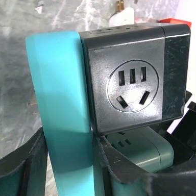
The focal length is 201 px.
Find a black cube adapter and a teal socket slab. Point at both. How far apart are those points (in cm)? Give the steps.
Black cube adapter: pixel (131, 77), depth ≈ 11.9 cm
Teal socket slab: pixel (60, 88), depth ≈ 11.7 cm
Offset in the image plane ≈ 4.3 cm
Depth offset = 11.9 - 11.7 = 0.2 cm
Total distance = √(offset in the image plane² + depth offset²) = √(4.3² + 0.2²) = 4.3 cm
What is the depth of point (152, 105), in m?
0.127
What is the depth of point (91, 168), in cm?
7.9
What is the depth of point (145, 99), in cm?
12.5
